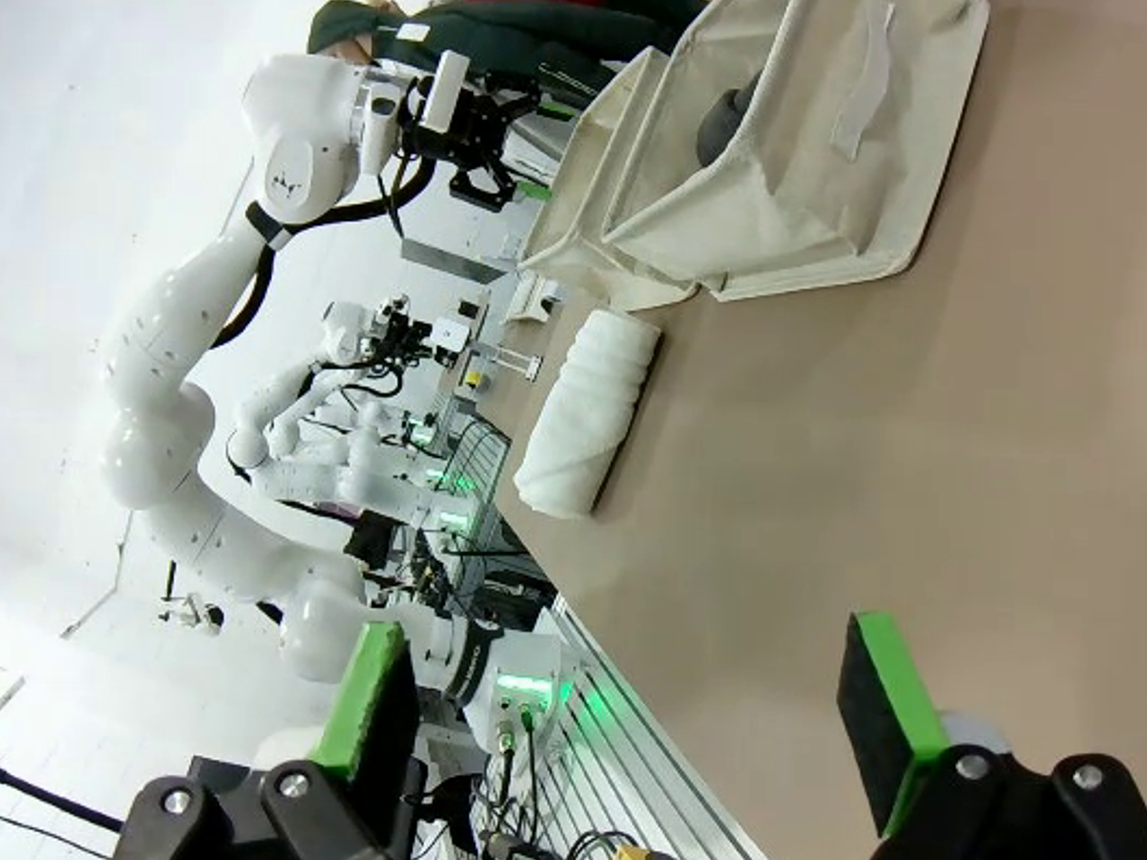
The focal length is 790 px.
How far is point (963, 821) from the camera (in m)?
0.083
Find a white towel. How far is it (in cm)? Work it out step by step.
Pixel: (589, 407)
Edge pixels: (547, 513), (626, 315)
Size in the image = √((626 - 547)² + (513 - 315)²) = 213 px
Physical size ≈ 20.7 cm
Distance = focal length × physical size / size in the image = 790 × 20.7 / 213 = 76.8 cm
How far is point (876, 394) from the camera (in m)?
0.426
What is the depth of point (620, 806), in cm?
81.0
